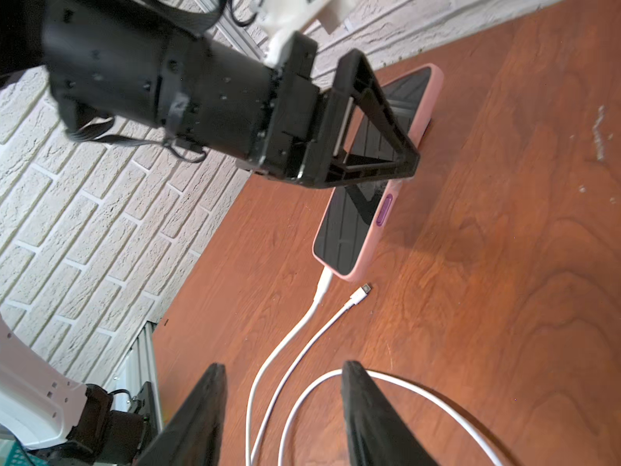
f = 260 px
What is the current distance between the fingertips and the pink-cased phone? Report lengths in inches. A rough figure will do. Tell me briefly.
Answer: From the fingertips, the distance to the pink-cased phone comes to 7 inches.
